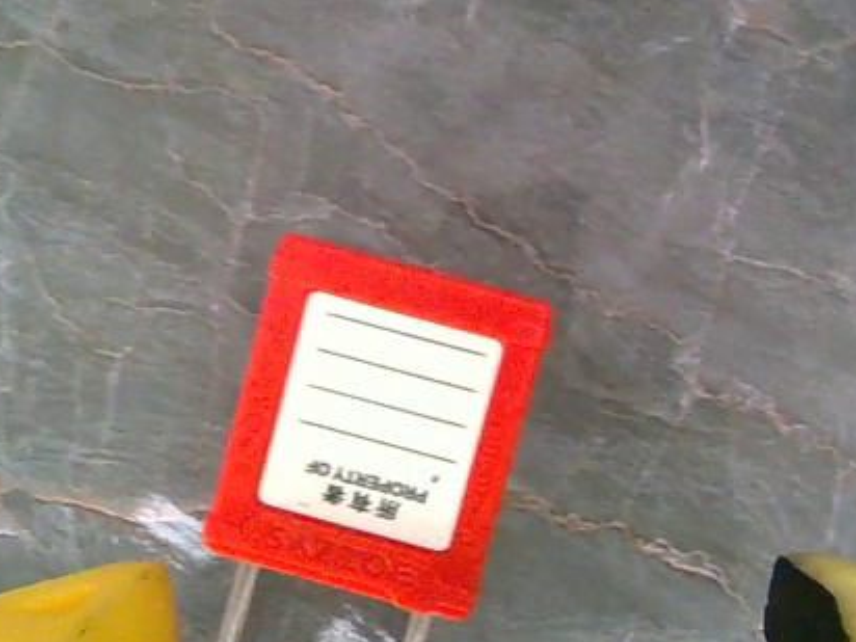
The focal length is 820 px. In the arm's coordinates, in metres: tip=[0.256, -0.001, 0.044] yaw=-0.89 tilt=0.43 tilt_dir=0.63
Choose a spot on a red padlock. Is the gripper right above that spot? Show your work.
Red padlock: pixel (379, 424)
Going straight down, the gripper lands at: (466, 553)
Gap right in the image ≈ -0.012 m
Gap up in the image ≈ 0.017 m
Image right, in the arm's axes = (cos(yaw), sin(yaw)) = (cos(-0.89), sin(-0.89)) = (0.629, -0.777)
Image up, in the arm's axes = (-sin(yaw), cos(yaw)) = (0.777, 0.629)
Move = gap right × image right + gap up × image up = -0.012 × (0.629, -0.777) + 0.017 × (0.777, 0.629) = (0.006, 0.020) m
Target = tip + move = (0.256, -0.001) + (0.006, 0.020) = (0.262, 0.019) m
Distance to move = √(0.006² + 0.020²) = 0.021 m
Lined up (within 0.02 m)? 0.021 ≥ 0.02, so no
